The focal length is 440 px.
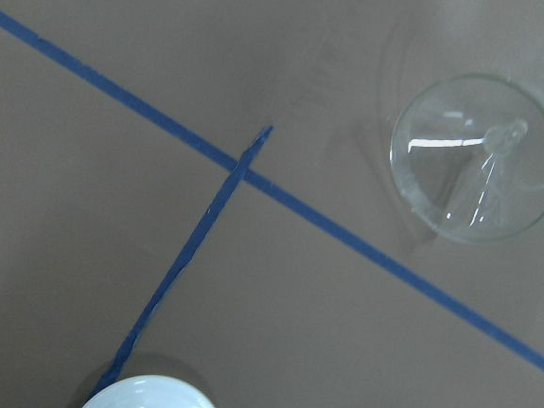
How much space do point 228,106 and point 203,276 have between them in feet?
0.414

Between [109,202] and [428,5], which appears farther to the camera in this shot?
[428,5]

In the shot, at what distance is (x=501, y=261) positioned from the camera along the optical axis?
345 millimetres

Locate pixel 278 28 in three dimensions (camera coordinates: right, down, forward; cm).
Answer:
(0.5, -13.3, 33.3)

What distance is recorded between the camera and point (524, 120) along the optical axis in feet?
1.162

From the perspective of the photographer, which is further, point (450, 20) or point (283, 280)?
point (450, 20)

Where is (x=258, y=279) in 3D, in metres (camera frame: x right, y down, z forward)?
(-0.010, 0.055, 0.321)

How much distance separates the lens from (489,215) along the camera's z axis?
34.6 centimetres

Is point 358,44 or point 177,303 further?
point 358,44

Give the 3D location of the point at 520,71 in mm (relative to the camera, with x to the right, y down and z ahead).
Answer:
(205, -109, 356)

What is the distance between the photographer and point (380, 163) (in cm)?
33.7

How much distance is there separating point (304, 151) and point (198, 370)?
0.577 ft

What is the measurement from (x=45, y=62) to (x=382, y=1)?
0.257 metres

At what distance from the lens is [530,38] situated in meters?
0.359

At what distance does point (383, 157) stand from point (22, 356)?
29.3 cm

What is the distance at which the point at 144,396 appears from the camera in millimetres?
295

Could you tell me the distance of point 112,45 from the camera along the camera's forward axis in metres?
0.318

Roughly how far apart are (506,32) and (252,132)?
0.228 m

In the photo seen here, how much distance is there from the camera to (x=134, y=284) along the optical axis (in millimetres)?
311

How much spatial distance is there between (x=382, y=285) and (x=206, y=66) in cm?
21.0

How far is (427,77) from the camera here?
1.134 ft
